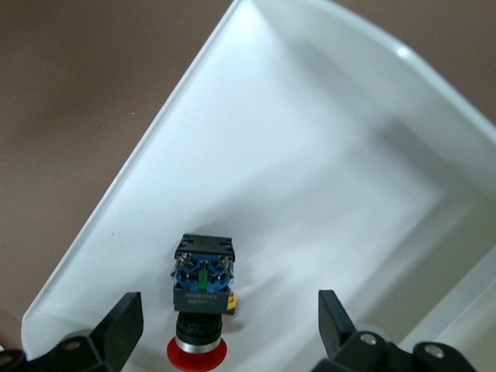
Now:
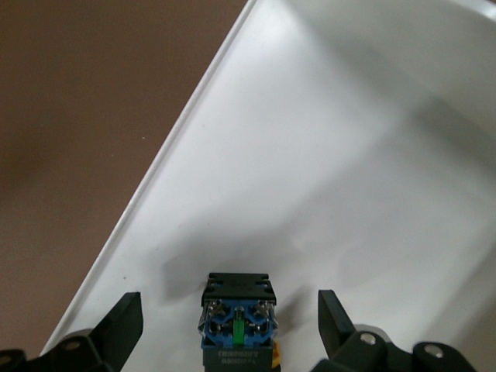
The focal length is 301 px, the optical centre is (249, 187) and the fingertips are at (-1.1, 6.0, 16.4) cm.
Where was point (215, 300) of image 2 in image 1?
[185, 253]
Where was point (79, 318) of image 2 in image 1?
[71, 267]
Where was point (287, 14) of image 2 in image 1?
[262, 24]
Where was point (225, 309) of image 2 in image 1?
[193, 261]
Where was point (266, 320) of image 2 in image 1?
[225, 272]
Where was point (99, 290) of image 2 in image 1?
[91, 243]
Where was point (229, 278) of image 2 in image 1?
[198, 239]
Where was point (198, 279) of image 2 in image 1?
[174, 237]
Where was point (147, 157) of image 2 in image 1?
[135, 132]
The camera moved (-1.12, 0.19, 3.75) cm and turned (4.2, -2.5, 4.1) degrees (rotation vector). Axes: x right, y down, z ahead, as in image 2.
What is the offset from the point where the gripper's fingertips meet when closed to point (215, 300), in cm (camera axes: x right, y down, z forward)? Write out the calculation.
In image 1: (185, 253)
Lens distortion: small
Corrected for the turn = (185, 253) rotated by (-4.2, 2.5, -4.1) degrees = (203, 280)
Disparity in y = 280 - 300 = -20 px
Pixels from centre = 280 - 187 = 93 px
Depth = (focal length * move down - pixels from centre * move ahead) / disparity = (301 * 0.19 - 93 * 3.75) / (-20) = (57.19 - 348.75) / (-20) = -291.56 / (-20) = 14.6 cm
Right of the camera = (x - centre x) * depth / focal length = (215 - 249) * 14.6 / 301 = -1.6 cm
Down from the camera = (y - centre y) * depth / focal length = (300 - 187) * 14.6 / 301 = 5.5 cm
From the fingertips = (right, down, depth) - fingertips = (-1.6, 5.5, 14.6) - (-1.1, 6.0, 16.4) = (-0.5, -0.5, -1.8) cm
Between the fingers? yes
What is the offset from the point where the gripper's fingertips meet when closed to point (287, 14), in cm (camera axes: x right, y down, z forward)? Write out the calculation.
In image 1: (262, 24)
Lens distortion: small
Corrected for the turn = (262, 24) rotated by (-4.2, 2.5, -4.1) degrees = (264, 50)
Disparity in y = 50 - 14 = 36 px
Pixels from centre = 50 - 187 = -137 px
Depth = (focal length * move down - pixels from centre * move ahead) / disparity = (301 * 0.19 - (-137) * 3.75) / 36 = (57.19 - (-513.75)) / 36 = 570.94 / 36 = 15.9 cm
Right of the camera = (x - centre x) * depth / focal length = (287 - 249) * 15.9 / 301 = 2.0 cm
Down from the camera = (y - centre y) * depth / focal length = (14 - 187) * 15.9 / 301 = -9.1 cm
From the fingertips = (right, down, depth) - fingertips = (2.0, -9.1, 15.9) - (-1.1, 6.0, 16.4) = (3.1, -15.1, -0.5) cm
Between the fingers? no
